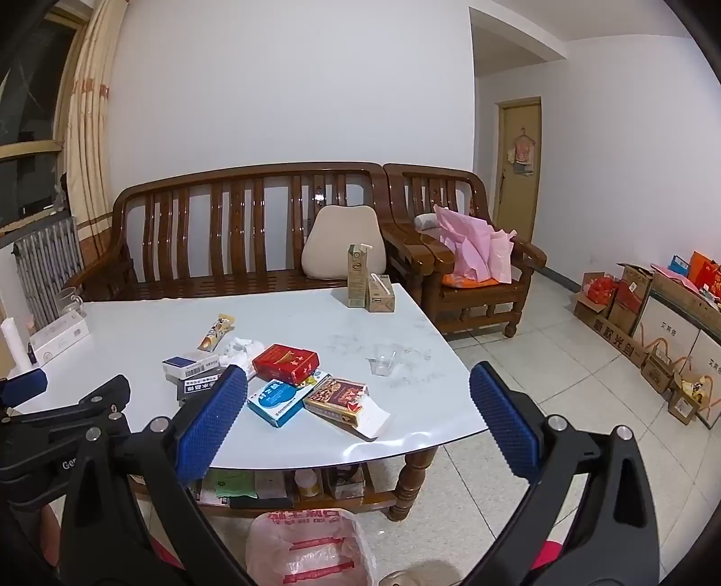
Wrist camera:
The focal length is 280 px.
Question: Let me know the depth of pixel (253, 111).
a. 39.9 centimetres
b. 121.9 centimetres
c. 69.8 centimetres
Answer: b

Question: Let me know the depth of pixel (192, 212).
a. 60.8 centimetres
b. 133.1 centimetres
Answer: b

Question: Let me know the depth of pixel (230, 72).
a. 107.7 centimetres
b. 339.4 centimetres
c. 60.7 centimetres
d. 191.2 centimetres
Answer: a

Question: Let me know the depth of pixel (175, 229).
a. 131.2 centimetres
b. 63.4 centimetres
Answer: a

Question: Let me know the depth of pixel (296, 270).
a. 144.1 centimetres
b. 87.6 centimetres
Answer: a

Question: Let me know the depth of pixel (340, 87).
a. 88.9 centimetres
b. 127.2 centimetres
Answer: b

